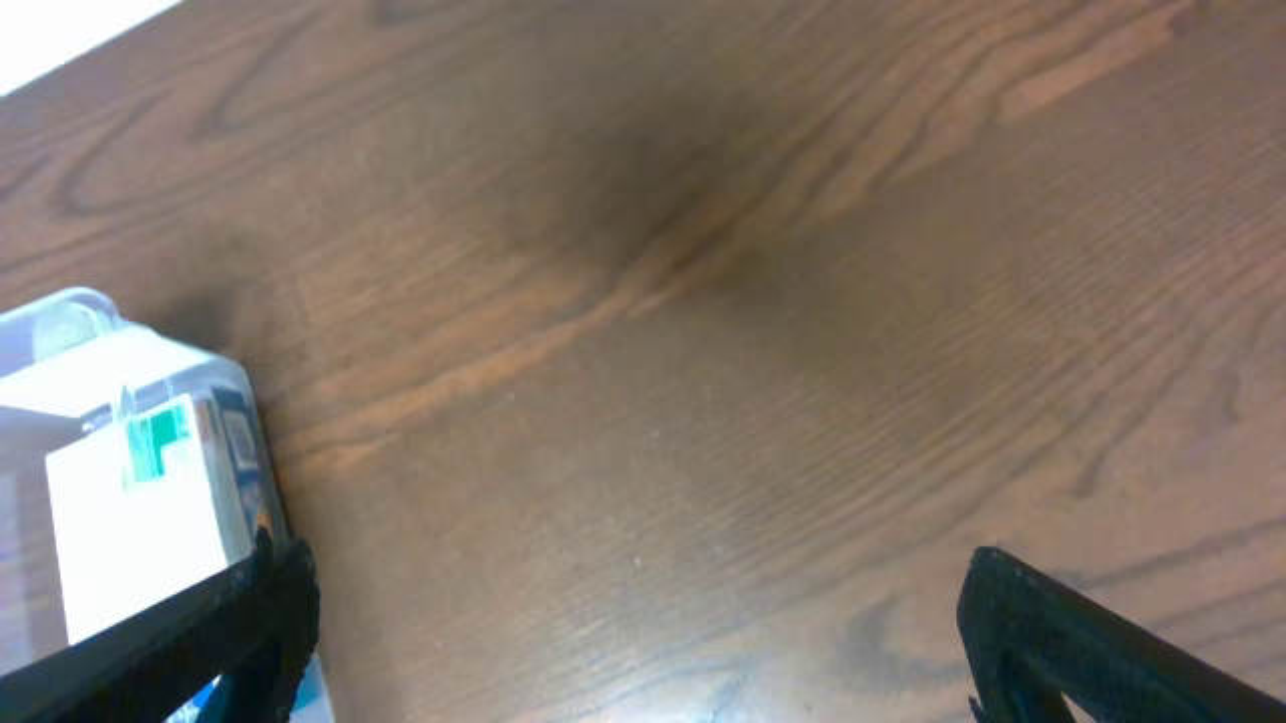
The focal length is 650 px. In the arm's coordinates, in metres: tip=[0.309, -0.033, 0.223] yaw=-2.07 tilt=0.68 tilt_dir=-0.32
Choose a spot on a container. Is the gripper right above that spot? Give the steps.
Container: pixel (141, 501)
Going straight down, the gripper lands at: (709, 543)
Gap right in the picture ≈ -0.266 m
Gap up in the picture ≈ 0.018 m
Picture right, in the arm's axes = (cos(yaw), sin(yaw)) = (cos(-2.07), sin(-2.07)) = (-0.479, -0.878)
Picture up, in the arm's axes = (-sin(yaw), cos(yaw)) = (0.878, -0.479)
Move = gap right · picture right + gap up · picture up = -0.266 · (-0.479, -0.878) + 0.018 · (0.878, -0.479) = (0.143, 0.225) m
Goal = tip + move = (0.309, -0.033) + (0.143, 0.225) = (0.452, 0.192) m
Length of the move = √(0.143² + 0.225²) = 0.267 m
Lined up (within 0.02 m)? 0.267 ≥ 0.02, so no
